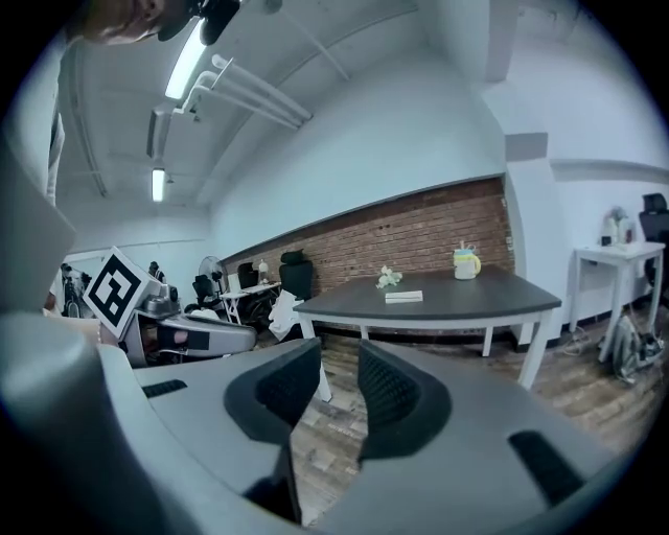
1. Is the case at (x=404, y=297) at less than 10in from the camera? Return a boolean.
False
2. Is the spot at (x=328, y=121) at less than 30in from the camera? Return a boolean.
False
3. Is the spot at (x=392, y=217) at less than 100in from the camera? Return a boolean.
True
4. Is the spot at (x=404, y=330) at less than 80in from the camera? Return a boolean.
True
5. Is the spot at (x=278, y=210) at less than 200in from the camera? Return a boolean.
True
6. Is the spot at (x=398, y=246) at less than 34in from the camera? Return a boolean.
False
